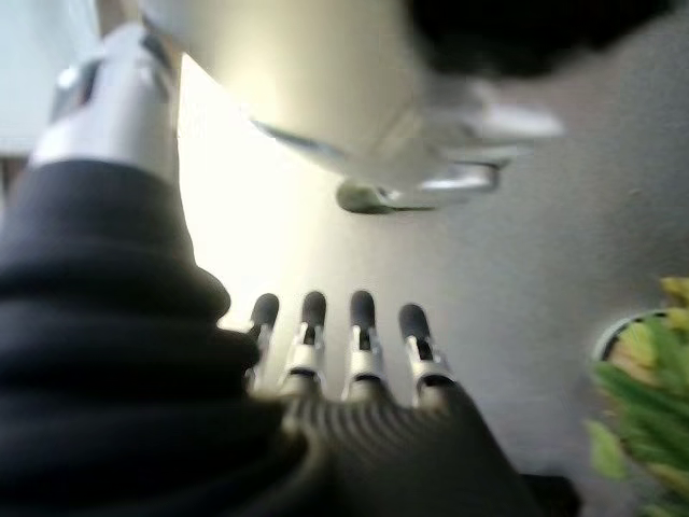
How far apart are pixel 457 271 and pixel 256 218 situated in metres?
0.414

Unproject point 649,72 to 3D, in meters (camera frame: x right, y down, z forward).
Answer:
(0.563, -0.318, 0.528)

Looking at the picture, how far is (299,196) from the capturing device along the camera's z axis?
24.33 inches

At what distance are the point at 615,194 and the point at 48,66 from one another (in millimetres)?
824

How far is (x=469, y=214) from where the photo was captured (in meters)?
0.613

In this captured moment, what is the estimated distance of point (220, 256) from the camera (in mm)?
660

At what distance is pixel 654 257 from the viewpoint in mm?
597

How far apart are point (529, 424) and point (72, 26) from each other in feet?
3.257

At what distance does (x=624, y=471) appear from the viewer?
524mm

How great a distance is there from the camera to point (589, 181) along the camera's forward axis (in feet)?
1.889

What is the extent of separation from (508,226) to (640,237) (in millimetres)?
239

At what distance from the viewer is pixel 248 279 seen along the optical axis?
677 millimetres

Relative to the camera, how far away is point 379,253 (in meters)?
0.646

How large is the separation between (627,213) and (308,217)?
58.5 centimetres

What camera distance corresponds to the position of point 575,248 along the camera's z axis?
60.7cm

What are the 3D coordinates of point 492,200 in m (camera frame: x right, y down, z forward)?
(0.325, -0.110, 0.601)

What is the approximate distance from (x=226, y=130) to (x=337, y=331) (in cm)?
45.8

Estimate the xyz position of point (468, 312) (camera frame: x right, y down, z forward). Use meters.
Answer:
(0.310, 0.110, 0.664)
